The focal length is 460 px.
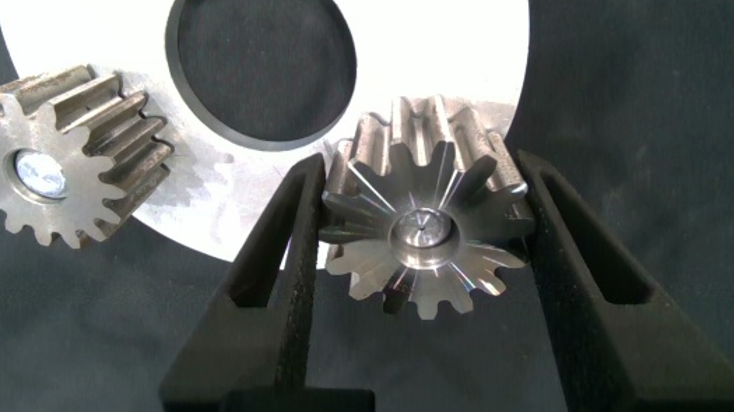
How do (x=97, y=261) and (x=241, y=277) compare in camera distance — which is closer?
(x=241, y=277)

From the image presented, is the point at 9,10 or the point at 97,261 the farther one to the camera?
the point at 97,261

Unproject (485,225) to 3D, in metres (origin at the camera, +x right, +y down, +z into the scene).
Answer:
(0.026, 0.004, 0.100)

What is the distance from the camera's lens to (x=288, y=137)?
13.4cm

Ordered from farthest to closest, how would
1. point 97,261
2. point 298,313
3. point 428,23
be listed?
point 97,261, point 428,23, point 298,313

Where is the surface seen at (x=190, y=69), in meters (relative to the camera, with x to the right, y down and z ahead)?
(-0.050, -0.039, 0.127)

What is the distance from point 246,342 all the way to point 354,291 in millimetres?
46

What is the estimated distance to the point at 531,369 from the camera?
0.582 feet

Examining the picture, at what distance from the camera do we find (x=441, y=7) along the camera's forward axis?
107mm

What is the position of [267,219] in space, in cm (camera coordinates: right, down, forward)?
(-2.1, 0.3, 9.8)

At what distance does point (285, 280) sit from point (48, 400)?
0.20 metres

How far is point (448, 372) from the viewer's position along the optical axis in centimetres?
18.2

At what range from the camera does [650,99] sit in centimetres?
12.1

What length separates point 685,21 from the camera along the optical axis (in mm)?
110

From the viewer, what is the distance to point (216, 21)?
0.393ft

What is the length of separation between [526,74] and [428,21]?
0.105ft

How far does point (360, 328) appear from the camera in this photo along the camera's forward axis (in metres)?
0.17

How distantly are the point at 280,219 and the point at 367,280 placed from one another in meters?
0.03

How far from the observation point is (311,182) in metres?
0.11

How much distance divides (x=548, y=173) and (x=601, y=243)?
2.3 cm

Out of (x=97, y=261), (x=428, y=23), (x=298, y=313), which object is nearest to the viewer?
(x=298, y=313)

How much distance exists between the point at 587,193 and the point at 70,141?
0.457ft

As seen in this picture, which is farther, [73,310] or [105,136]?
[73,310]
